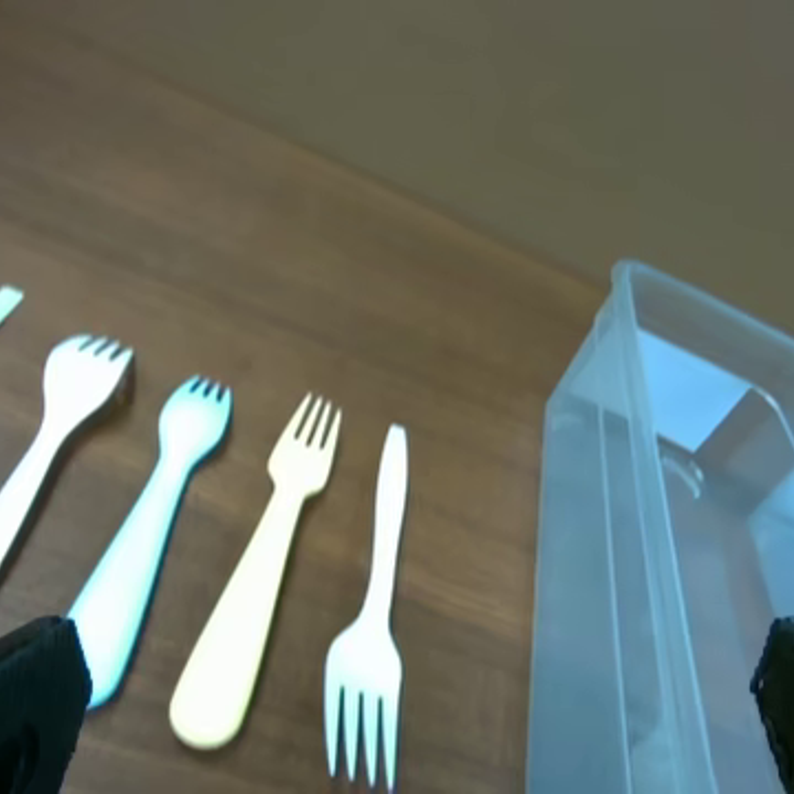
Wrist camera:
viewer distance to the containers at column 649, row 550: 8 inches.
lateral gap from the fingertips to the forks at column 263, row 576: Left by 2 inches.
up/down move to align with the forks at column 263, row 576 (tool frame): Down by 4 inches.
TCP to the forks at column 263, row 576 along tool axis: 5 inches.
